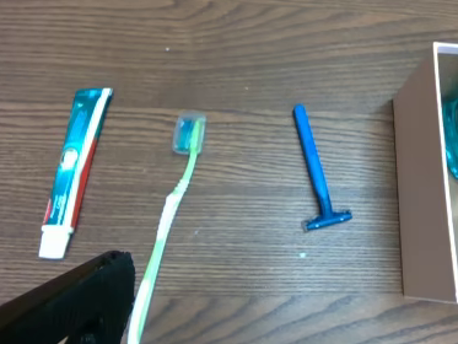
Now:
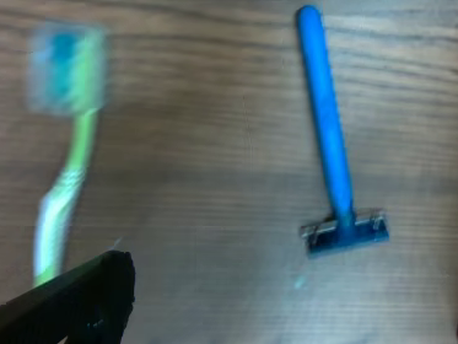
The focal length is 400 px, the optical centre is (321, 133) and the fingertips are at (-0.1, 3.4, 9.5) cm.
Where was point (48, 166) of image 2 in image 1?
[169, 184]
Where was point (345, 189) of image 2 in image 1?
[324, 188]
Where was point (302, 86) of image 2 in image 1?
[298, 143]
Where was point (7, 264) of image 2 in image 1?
[138, 241]
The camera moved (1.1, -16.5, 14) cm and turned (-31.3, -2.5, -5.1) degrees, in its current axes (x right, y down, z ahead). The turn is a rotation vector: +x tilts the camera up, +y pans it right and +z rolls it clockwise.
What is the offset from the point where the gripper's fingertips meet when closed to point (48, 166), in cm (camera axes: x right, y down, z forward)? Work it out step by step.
Same point in image 1: (169, 184)
Lens distortion: small
Without the rotation = (169, 184) rotated by (31.3, 2.5, 5.1) degrees = (182, -59)
Shift in y = -59 - 166 = -225 px
Pixels from centre = -59 - 133 = -192 px
Depth = (focal length · move down - pixels from centre · move ahead) / shift = (400 · (-16.5) - (-192) · 14) / (-225) = (-6600 - (-2688)) / (-225) = -3912 / (-225) = 17.4 cm
Right of the camera = (x - centre x) · depth / focal length = (48 - 321) · 17.4 / 400 = -11.9 cm
Down from the camera = (y - centre y) · depth / focal length = (166 - 133) · 17.4 / 400 = 1.4 cm
From the fingertips = (right, down, depth) - fingertips = (-11.9, 1.4, 17.4) - (-0.1, 3.4, 9.5) = (-11.8, -2.0, 7.9) cm
Is that point where the fingertips would close? no
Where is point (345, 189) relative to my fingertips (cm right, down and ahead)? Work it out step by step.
Same point in image 1: (324, 188)
Lens distortion: small
Without the rotation = (324, 188) rotated by (31.3, 2.5, 5.1) degrees = (348, -40)
Shift in y = -40 - 189 = -229 px
Pixels from centre = -40 - 133 = -173 px
Depth = (focal length · move down - pixels from centre · move ahead) / shift = (400 · (-16.5) - (-173) · 14) / (-229) = (-6600 - (-2422)) / (-229) = -4178 / (-229) = 18.2 cm
Right of the camera = (x - centre x) · depth / focal length = (345 - 321) · 18.2 / 400 = 1.1 cm
Down from the camera = (y - centre y) · depth / focal length = (189 - 133) · 18.2 / 400 = 2.5 cm
From the fingertips = (right, down, depth) - fingertips = (1.1, 2.5, 18.2) - (-0.1, 3.4, 9.5) = (1.2, -0.9, 8.7) cm
Is that point where the fingertips would close? no
